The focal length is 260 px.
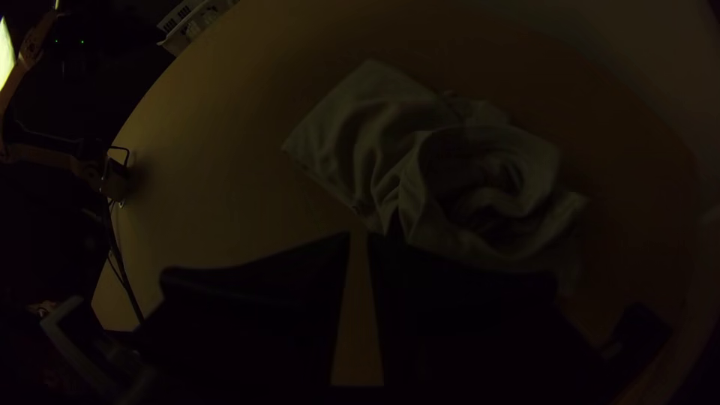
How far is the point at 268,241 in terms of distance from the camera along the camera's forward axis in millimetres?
261

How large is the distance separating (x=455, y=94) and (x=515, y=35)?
0.597ft

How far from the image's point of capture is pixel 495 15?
33.8 cm

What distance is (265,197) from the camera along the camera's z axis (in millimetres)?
284

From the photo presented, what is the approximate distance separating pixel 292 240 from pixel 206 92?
1.156 feet

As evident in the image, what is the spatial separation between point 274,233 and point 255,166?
9.3cm

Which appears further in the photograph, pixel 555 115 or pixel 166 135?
pixel 166 135

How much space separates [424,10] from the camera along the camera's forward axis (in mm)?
368

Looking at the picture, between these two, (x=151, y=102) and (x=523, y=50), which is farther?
(x=151, y=102)

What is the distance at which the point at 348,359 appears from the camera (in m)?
0.194

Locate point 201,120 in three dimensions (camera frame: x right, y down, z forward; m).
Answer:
(-0.272, -0.088, 0.381)

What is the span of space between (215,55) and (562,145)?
2.133ft

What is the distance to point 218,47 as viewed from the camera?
0.491 m

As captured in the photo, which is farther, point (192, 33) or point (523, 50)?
point (192, 33)

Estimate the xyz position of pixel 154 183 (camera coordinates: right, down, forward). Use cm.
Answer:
(-36.4, 2.2, 35.2)

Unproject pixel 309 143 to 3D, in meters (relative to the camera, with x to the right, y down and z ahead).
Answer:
(-0.048, -0.027, 0.250)

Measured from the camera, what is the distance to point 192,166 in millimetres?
340

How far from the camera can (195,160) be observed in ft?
1.125

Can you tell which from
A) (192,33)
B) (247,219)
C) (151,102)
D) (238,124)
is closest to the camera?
(247,219)

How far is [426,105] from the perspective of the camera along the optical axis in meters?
0.219

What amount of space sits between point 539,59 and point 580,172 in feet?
0.593

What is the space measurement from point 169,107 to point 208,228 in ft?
1.127

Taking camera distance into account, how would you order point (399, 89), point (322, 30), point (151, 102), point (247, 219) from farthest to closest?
point (151, 102)
point (322, 30)
point (247, 219)
point (399, 89)
